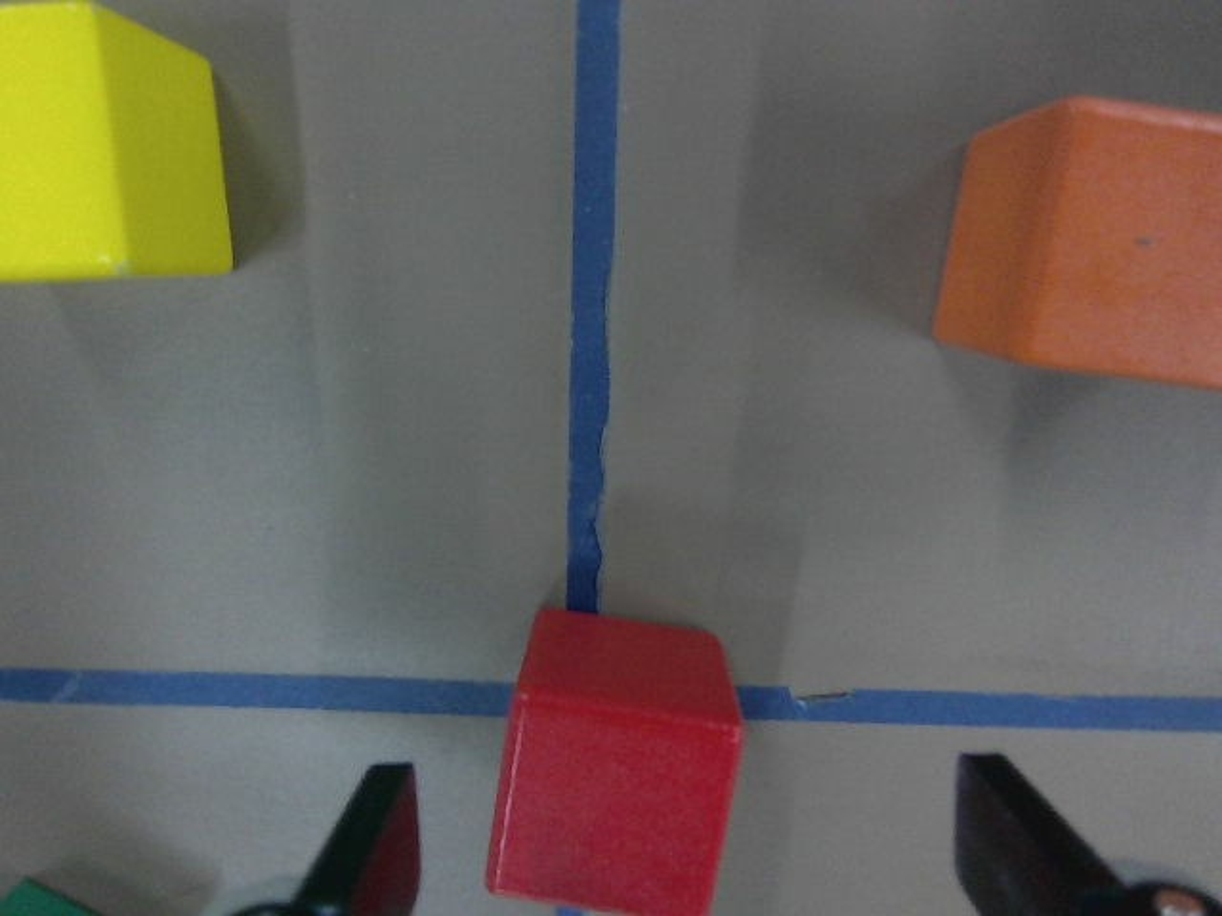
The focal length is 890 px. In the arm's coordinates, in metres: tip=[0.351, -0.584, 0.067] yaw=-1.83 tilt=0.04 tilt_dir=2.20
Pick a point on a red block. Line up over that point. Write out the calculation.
Red block: pixel (625, 720)
Spot straight below the gripper: (674, 717)
Offset right in the picture ≈ -0.010 m
Offset up in the picture ≈ 0.000 m
Picture right, in the arm's axes = (cos(yaw), sin(yaw)) = (cos(-1.83), sin(-1.83)) = (-0.256, -0.967)
Picture up, in the arm's axes = (-sin(yaw), cos(yaw)) = (0.967, -0.256)
Move = offset right × picture right + offset up × picture up = -0.010 × (-0.256, -0.967) + 0.000 × (0.967, -0.256) = (0.003, 0.010) m
Goal = tip + move = (0.351, -0.584) + (0.003, 0.010) = (0.354, -0.574) m
Distance to move = √(0.003² + 0.010²) = 0.010 m
Lined up before the move (within 0.02 m)? 0.010 < 0.02, so yes
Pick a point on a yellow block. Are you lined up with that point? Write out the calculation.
Yellow block: pixel (111, 176)
Spot straight below the gripper: (674, 717)
Offset right in the picture ≈ -0.102 m
Offset up in the picture ≈ 0.111 m
Picture right, in the arm's axes = (cos(yaw), sin(yaw)) = (cos(-1.83), sin(-1.83)) = (-0.256, -0.967)
Picture up, in the arm's axes = (-sin(yaw), cos(yaw)) = (0.967, -0.256)
Move = offset right × picture right + offset up × picture up = -0.102 × (-0.256, -0.967) + 0.111 × (0.967, -0.256) = (0.133, 0.070) m
Goal = tip + move = (0.351, -0.584) + (0.133, 0.070) = (0.484, -0.514) m
Distance to move = √(0.133² + 0.070²) = 0.150 m
Lined up (within 0.02 m)? 0.150 ≥ 0.02, so no
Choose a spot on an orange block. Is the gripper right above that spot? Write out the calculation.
Orange block: pixel (1083, 262)
Spot straight below the gripper: (674, 717)
Offset right in the picture ≈ 0.077 m
Offset up in the picture ≈ 0.090 m
Picture right, in the arm's axes = (cos(yaw), sin(yaw)) = (cos(-1.83), sin(-1.83)) = (-0.256, -0.967)
Picture up, in the arm's axes = (-sin(yaw), cos(yaw)) = (0.967, -0.256)
Move = offset right × picture right + offset up × picture up = 0.077 × (-0.256, -0.967) + 0.090 × (0.967, -0.256) = (0.067, -0.097) m
Goal = tip + move = (0.351, -0.584) + (0.067, -0.097) = (0.418, -0.681) m
Distance to move = √(0.067² + (-0.097)²) = 0.118 m
Lined up (within 0.02 m)? 0.118 ≥ 0.02, so no
